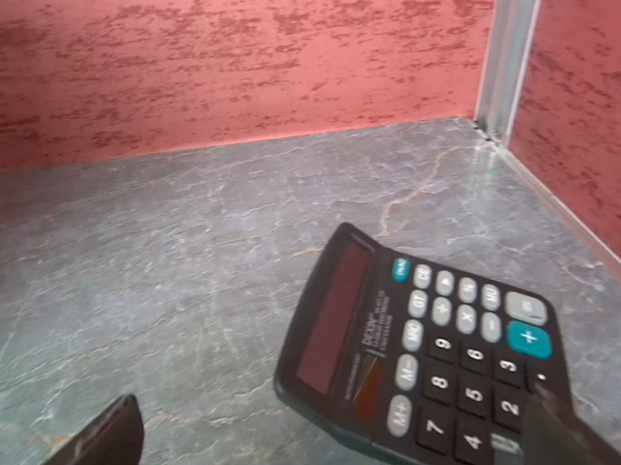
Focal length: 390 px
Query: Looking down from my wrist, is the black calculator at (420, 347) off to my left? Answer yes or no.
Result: No.
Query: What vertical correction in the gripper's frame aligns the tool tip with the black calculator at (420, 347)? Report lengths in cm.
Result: down: 7.7
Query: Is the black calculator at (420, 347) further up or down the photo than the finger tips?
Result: Up.
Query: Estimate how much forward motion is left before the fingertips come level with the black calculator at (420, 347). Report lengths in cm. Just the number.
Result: 9.2
